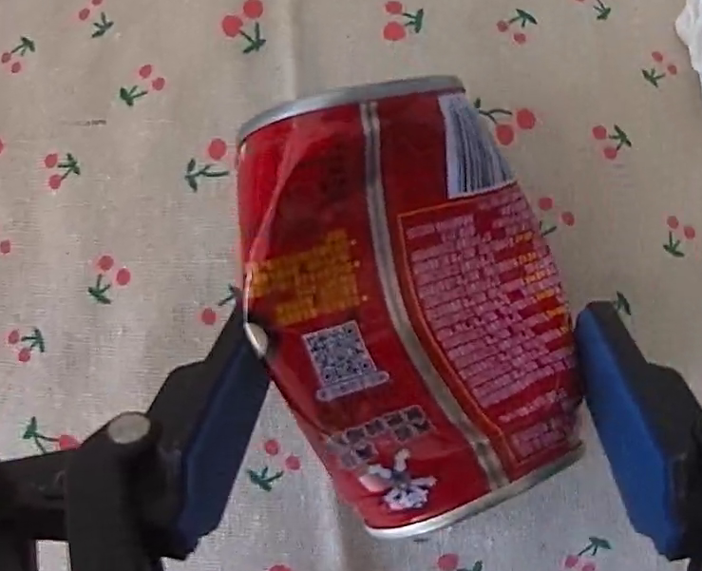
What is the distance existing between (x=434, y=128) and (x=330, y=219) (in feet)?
0.08

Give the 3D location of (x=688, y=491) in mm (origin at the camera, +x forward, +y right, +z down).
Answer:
(67, 44, 30)

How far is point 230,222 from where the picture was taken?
143mm

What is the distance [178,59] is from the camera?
0.15 m

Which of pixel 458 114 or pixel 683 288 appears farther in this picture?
pixel 683 288

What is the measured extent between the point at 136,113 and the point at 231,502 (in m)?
0.10

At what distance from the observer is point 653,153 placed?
0.15 meters

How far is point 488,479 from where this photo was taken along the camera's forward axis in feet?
0.32

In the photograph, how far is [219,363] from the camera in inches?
3.91

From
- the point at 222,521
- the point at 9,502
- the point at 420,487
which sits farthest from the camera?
the point at 222,521

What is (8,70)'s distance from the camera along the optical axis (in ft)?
0.48

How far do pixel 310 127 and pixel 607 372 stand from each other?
6.7cm

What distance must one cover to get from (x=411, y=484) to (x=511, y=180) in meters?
0.06

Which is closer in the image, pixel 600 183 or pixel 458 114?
pixel 458 114

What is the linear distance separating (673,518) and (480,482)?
0.125 feet

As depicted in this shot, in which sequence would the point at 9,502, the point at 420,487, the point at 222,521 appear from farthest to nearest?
the point at 222,521 → the point at 420,487 → the point at 9,502

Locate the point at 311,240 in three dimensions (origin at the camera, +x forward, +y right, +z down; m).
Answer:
(0.099, -0.007, -0.008)

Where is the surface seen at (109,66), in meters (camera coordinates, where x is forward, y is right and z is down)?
(0.148, -0.070, -0.058)

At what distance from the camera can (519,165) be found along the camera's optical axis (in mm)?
147

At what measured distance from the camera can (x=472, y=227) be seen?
10.2 cm

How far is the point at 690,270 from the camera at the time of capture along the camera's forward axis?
144 millimetres

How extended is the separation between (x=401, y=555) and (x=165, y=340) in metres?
0.08

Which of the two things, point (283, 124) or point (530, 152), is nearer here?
point (283, 124)
